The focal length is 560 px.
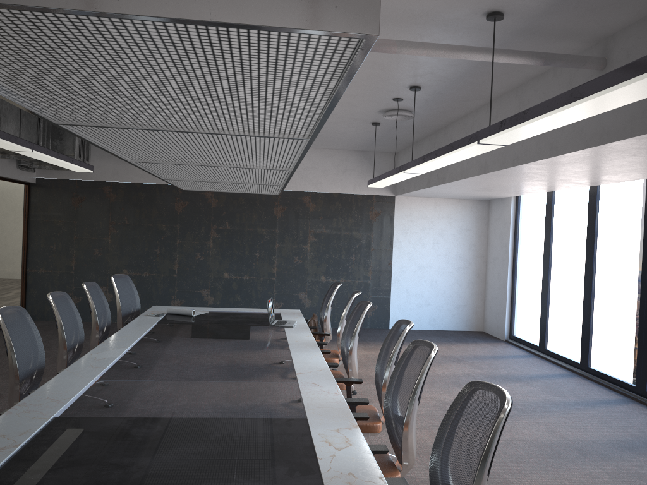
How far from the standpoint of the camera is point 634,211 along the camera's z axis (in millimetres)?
6771

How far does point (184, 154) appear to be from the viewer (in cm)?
406

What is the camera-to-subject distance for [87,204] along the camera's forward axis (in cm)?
1002

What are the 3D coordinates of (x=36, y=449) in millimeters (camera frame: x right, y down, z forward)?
(-1308, 946, 2552)

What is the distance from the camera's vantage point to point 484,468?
2139 mm

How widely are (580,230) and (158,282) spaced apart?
7.07 metres

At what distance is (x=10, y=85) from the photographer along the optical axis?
2188mm

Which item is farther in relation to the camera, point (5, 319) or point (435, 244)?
point (435, 244)

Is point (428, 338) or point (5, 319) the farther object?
point (428, 338)

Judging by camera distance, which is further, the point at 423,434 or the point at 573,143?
the point at 423,434

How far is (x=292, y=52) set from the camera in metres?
1.64

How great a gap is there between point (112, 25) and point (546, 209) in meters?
8.41

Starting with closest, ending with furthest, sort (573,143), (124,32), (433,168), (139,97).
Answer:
(124,32), (139,97), (573,143), (433,168)

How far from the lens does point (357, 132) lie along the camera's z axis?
339 inches

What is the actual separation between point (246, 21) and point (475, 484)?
1821mm

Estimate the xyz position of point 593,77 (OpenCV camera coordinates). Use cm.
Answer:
(211, -129, 437)

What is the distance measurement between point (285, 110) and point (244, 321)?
4253mm

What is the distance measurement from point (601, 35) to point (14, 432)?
181 inches

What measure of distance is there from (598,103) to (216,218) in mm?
8320

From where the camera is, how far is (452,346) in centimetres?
925

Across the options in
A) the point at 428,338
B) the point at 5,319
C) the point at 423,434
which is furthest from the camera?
the point at 428,338

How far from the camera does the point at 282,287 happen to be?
10.4 metres

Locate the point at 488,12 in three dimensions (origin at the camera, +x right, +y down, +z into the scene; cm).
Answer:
(113, -158, 385)
